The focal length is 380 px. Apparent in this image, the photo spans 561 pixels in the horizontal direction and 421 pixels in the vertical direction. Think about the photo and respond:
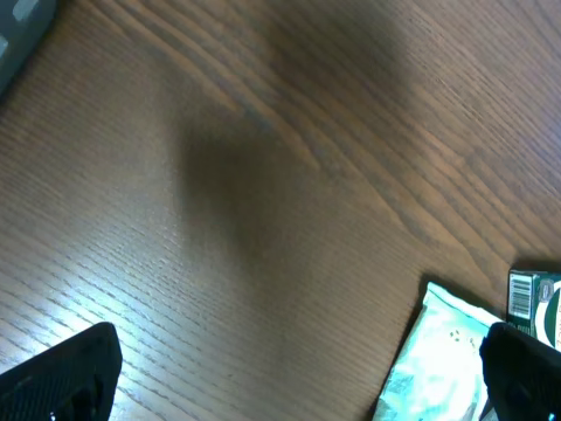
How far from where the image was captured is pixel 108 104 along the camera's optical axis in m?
0.217

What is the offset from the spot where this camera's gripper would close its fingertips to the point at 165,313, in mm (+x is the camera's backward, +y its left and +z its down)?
(-129, 70, 26)

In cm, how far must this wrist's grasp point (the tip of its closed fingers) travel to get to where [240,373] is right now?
15.7

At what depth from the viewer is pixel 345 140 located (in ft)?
0.822

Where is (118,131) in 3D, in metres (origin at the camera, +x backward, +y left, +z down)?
(-0.219, 0.091, -0.045)

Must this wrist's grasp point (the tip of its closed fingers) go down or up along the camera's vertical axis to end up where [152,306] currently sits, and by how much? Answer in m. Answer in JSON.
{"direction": "down", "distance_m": 0.022}

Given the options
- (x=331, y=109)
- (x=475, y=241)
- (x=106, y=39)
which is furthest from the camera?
(x=475, y=241)

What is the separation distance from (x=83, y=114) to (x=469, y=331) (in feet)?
0.883

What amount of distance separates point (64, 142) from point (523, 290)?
0.318 metres

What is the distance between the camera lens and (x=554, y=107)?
0.292m

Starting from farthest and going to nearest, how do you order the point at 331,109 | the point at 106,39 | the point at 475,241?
the point at 475,241 > the point at 331,109 > the point at 106,39

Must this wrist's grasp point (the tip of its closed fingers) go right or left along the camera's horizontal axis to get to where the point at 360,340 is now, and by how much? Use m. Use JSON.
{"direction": "right", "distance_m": 0.051}

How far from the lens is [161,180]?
22.4 centimetres

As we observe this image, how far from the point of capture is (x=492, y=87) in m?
0.278

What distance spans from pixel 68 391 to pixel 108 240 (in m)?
0.148

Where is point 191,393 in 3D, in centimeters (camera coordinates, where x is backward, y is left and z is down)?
(-22.7, 5.3, 10.9)

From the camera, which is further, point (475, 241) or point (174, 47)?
point (475, 241)

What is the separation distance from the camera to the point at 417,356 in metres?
0.244

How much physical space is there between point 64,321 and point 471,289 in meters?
0.267

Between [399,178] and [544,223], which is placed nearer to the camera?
[399,178]

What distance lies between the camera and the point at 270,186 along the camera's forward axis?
0.239m

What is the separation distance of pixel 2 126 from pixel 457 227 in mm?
289

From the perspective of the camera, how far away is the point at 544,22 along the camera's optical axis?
11.39 inches

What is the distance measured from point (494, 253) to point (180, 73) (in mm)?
254

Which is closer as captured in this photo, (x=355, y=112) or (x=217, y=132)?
(x=217, y=132)

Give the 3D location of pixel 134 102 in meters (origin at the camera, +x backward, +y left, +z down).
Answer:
(-0.221, 0.083, -0.062)

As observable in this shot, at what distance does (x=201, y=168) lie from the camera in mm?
229
